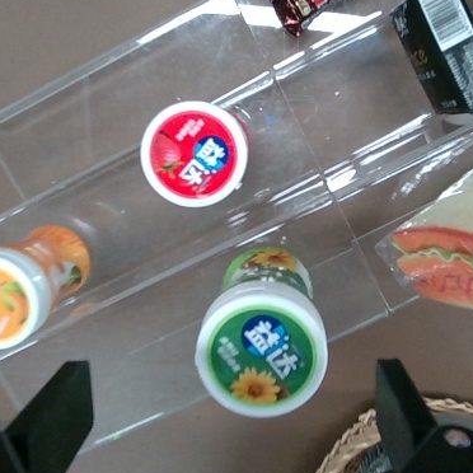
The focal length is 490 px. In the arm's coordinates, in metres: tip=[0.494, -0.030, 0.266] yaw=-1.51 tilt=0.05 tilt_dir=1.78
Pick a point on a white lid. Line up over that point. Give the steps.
White lid: at (261, 346)
Going straight down, the gripper lands at: (251, 311)
Offset right in the image ~ 0.004 m
Offset up in the image ~ -0.014 m
Image right, in the arm's axes = (cos(yaw), sin(yaw)) = (cos(-1.51), sin(-1.51)) = (0.061, -0.998)
Image up, in the arm's axes = (-sin(yaw), cos(yaw)) = (0.998, 0.061)
Move = offset right * image right + offset up * image up = 0.004 * (0.061, -0.998) + (-0.014) * (0.998, 0.061) = (-0.014, -0.005) m
Goal = tip + move = (0.494, -0.030) + (-0.014, -0.005) = (0.480, -0.035) m
Length of the move = sqrt((-0.014)**2 + (-0.005)**2) = 0.015 m
Lined up already (within 0.02 m)? 0.015 < 0.02, so yes
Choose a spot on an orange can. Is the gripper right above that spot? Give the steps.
Orange can: at (0, 295)
Going straight down, the gripper lands at: (251, 311)
Offset right in the image ~ -0.143 m
Offset up in the image ~ -0.012 m, ignoring height (the point only appears above the landing spot because of the viewpoint)
Image right, in the arm's axes = (cos(yaw), sin(yaw)) = (cos(-1.51), sin(-1.51)) = (0.061, -0.998)
Image up, in the arm's axes = (-sin(yaw), cos(yaw)) = (0.998, 0.061)
Move = offset right * image right + offset up * image up = -0.143 * (0.061, -0.998) + (-0.012) * (0.998, 0.061) = (-0.021, 0.142) m
Goal = tip + move = (0.494, -0.030) + (-0.021, 0.142) = (0.473, 0.112) m
Length of the move = sqrt((-0.021)**2 + 0.142**2) = 0.144 m
Lined up (within 0.02 m)? 0.144 >= 0.02, so no
